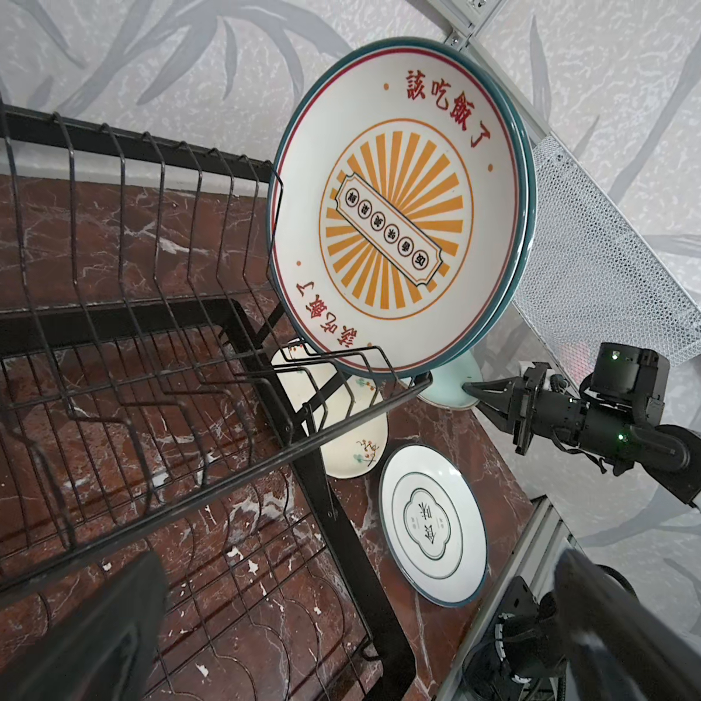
What advance is still needed to bring the fingertips level with the racked sunburst plate at [403, 198] (millimeters)?
Answer: ~222 millimeters
Up or down, and how much, to bring the fingers in line with the racked sunburst plate at [403, 198] in the wrist camera picture (millimeters)?
Answer: up 53 millimeters
Do we move right or left to line up with the racked sunburst plate at [403, 198]?
Answer: right
